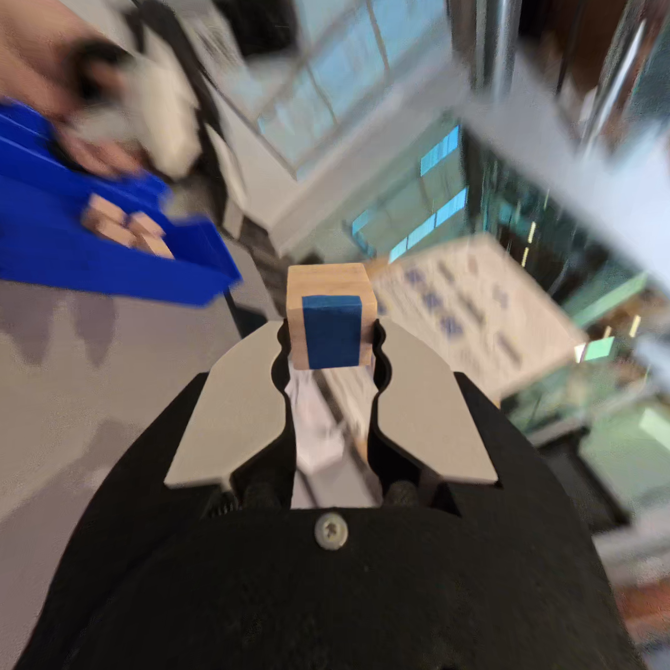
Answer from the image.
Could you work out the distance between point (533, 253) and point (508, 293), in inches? ~187.7 inches
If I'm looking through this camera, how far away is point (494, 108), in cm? The camera is 269.2 centimeters from point (494, 108).
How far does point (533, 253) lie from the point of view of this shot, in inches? Roughly 168.4 inches.
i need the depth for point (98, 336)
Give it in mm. Approximately 350 millimeters.
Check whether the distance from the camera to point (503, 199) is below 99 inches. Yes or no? No
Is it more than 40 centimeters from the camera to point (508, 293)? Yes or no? Yes
